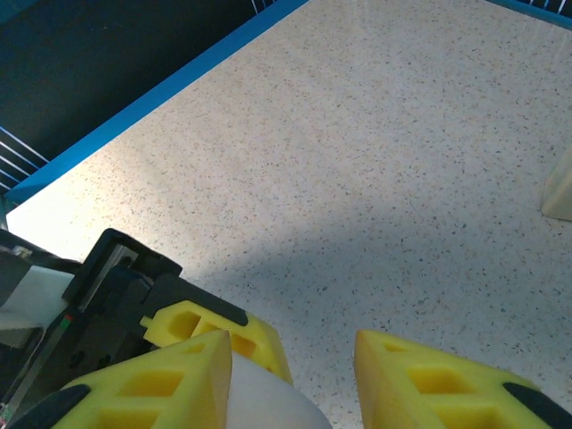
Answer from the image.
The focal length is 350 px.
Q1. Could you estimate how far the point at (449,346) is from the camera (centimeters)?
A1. 28.0 centimeters

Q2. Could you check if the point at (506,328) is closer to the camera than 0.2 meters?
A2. no

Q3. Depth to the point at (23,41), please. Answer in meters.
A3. 0.449 meters

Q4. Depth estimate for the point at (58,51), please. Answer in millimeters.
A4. 476 millimeters

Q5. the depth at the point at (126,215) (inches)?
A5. 17.5 inches

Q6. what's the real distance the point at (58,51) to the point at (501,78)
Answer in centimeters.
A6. 56.8 centimeters

